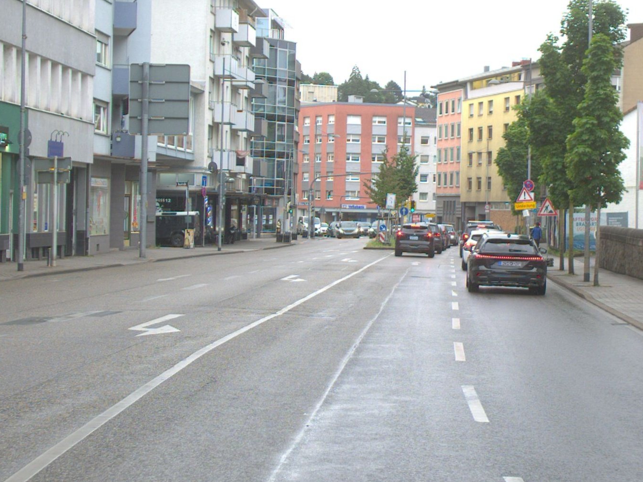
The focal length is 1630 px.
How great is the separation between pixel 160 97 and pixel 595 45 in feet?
72.7

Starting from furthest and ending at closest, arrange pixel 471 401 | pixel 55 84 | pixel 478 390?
1. pixel 55 84
2. pixel 478 390
3. pixel 471 401

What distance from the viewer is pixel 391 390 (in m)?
16.0

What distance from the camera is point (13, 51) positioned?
2004 inches

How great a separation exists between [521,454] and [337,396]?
3.72 m

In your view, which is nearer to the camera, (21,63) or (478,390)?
(478,390)

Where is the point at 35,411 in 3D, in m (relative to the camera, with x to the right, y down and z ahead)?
(-2.28, 1.35, 12.98)

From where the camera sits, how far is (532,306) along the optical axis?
3345cm

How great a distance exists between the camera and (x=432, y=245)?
251 feet

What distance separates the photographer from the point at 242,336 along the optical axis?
21.7 meters

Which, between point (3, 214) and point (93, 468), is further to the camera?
point (3, 214)

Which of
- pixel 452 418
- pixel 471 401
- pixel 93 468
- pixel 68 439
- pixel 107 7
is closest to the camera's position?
pixel 93 468

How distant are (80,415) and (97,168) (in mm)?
51997

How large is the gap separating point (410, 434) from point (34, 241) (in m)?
42.7

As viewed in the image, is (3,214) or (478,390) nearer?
(478,390)

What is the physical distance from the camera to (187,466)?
10.6 meters

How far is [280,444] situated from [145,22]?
58.2m

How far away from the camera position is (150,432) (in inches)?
472

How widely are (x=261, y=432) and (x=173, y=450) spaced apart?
1341 mm

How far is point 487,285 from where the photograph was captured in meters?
39.0

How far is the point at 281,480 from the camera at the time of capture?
1021cm

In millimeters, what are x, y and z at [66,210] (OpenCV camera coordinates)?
(-9186, -1082, 58704)

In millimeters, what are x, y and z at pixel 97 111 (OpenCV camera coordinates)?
(-8671, -4983, 63280)
